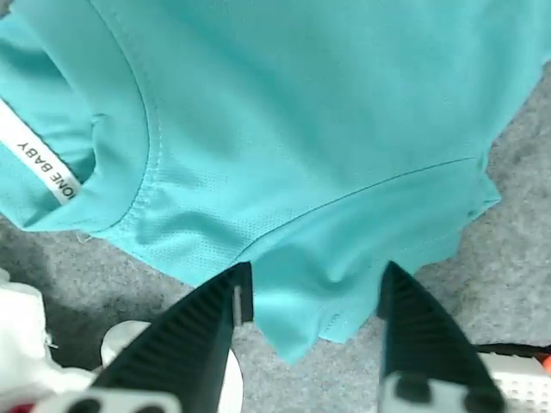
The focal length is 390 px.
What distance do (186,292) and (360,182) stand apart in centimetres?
10.4

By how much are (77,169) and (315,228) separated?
109mm

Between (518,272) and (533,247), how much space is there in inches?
0.64

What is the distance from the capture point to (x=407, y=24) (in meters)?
0.150

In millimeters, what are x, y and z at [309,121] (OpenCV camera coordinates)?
(15, -36, 164)

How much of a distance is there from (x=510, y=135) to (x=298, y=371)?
0.556 feet

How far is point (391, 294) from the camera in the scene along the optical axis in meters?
0.109

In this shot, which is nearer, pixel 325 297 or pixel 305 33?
pixel 305 33

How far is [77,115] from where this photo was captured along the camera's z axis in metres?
0.157

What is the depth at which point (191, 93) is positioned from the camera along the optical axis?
15.6 cm

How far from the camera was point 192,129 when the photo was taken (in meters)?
0.162

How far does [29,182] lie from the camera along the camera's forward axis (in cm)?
16.7

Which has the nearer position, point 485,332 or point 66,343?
point 66,343

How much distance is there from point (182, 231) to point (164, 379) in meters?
0.101

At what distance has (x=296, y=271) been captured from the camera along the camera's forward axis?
0.191m

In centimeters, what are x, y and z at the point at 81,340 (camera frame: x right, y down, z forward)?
(-10.4, 7.2, 21.0)

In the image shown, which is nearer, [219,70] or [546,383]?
[219,70]

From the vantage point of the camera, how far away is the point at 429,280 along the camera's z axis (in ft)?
0.692

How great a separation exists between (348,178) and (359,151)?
13mm

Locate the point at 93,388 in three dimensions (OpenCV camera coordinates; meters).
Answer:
(-0.035, 0.035, 0.076)

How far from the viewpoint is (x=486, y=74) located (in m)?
0.161

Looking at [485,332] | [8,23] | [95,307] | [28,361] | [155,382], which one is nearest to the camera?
[155,382]

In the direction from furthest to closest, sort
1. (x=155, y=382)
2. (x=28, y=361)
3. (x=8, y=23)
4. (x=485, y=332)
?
(x=485, y=332) → (x=28, y=361) → (x=8, y=23) → (x=155, y=382)
